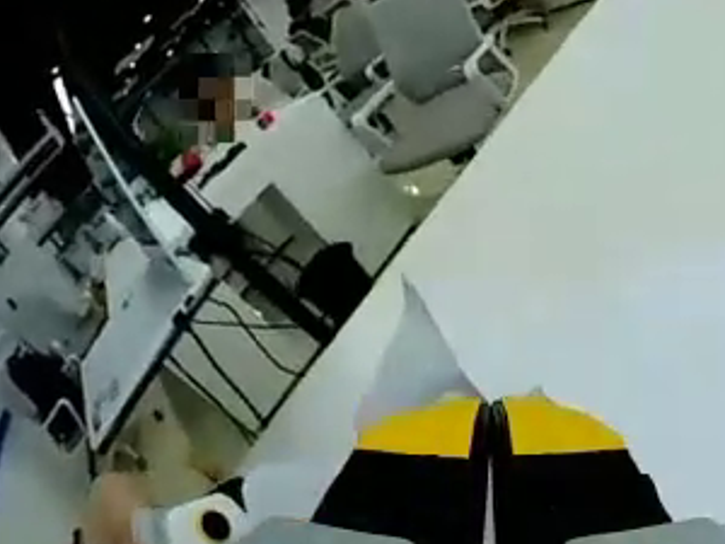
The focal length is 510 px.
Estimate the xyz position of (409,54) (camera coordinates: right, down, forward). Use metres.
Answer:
(0.169, -0.873, 1.915)

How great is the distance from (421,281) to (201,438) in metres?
2.165

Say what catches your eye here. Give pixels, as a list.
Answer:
- papers (424,346)

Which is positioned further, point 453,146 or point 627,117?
point 453,146

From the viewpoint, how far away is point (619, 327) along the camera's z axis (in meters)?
0.326

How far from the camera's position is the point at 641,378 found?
28.8 cm

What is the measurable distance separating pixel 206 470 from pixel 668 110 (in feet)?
7.427

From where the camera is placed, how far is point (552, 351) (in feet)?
1.176

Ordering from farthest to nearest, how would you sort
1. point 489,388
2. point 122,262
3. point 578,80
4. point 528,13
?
point 528,13 > point 122,262 > point 578,80 > point 489,388

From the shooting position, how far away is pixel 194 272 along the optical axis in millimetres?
581

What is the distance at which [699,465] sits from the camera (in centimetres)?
22.3

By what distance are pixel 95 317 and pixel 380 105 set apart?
2953 mm

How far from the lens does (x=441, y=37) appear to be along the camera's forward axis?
5.883ft

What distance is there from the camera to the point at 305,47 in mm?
4337

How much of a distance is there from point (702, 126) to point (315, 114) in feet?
5.743

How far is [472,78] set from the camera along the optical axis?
1519 mm

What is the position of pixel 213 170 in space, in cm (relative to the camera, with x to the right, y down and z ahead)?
(-63.8, -39.6, 205.7)

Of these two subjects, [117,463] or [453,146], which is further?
[117,463]
